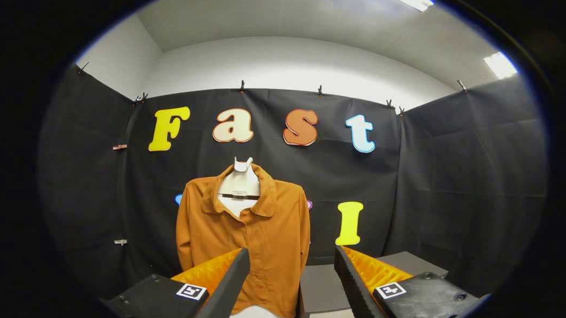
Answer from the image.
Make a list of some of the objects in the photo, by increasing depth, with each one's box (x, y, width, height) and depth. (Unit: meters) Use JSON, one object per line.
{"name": "yellow letter", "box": [148, 107, 42, 44], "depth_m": 0.818}
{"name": "yellow letter", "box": [213, 108, 41, 35], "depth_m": 0.909}
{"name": "brown letter", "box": [283, 109, 36, 37], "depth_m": 0.969}
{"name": "yellow letter", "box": [335, 202, 28, 43], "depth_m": 0.989}
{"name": "black curtain", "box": [125, 89, 275, 192], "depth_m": 0.996}
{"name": "blue letter", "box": [345, 115, 30, 38], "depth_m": 1.017}

